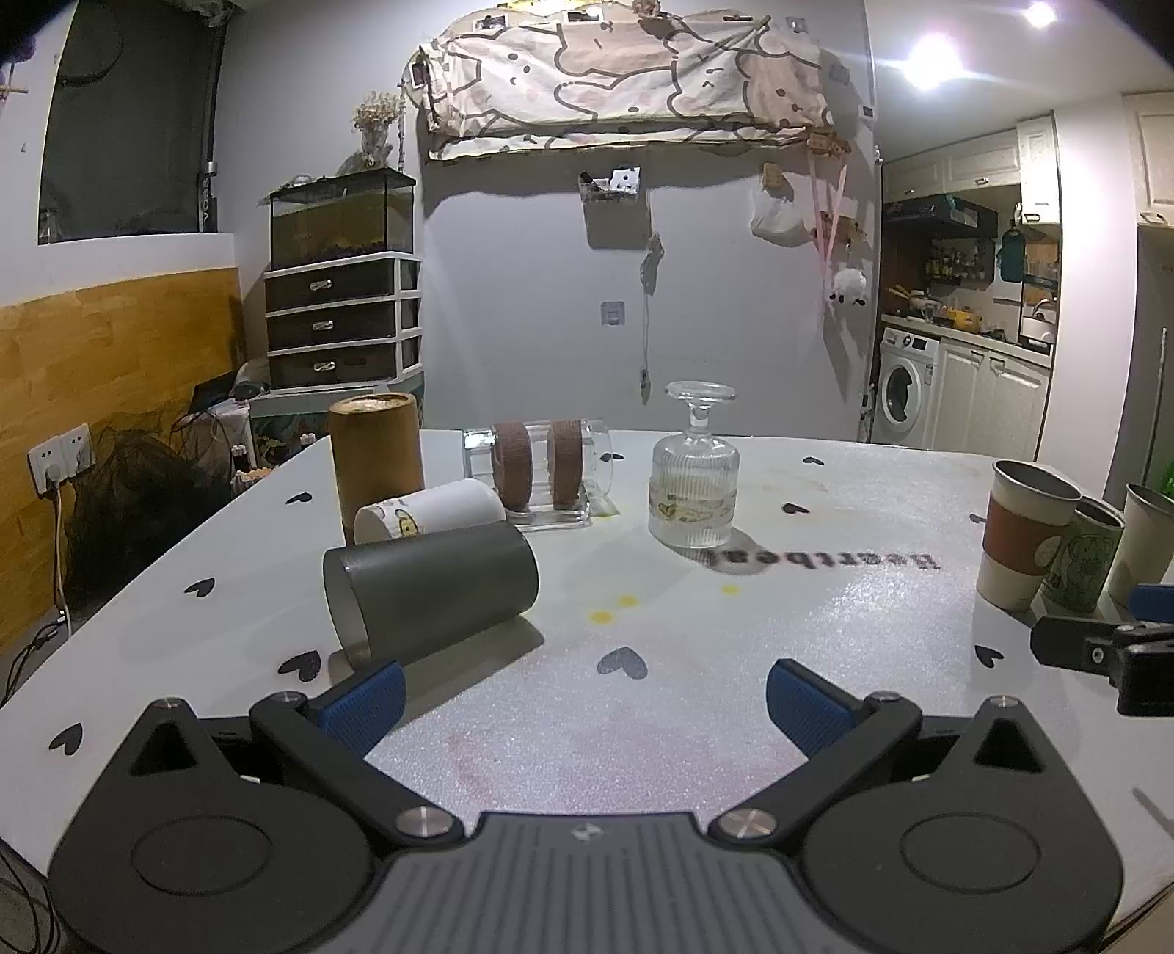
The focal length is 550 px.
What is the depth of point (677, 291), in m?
1.209
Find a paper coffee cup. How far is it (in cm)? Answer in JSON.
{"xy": [1033, 505], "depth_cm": 29.9}
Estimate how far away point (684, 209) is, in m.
1.114
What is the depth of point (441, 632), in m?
0.295
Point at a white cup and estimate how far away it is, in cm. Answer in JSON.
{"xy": [454, 505], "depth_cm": 37.3}
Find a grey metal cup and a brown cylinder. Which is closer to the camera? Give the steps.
Grey metal cup: pixel (405, 597), depth ≈ 27.0 cm
Brown cylinder: pixel (376, 428), depth ≈ 36.7 cm
Depths: 27.0 < 36.7
Answer: grey metal cup
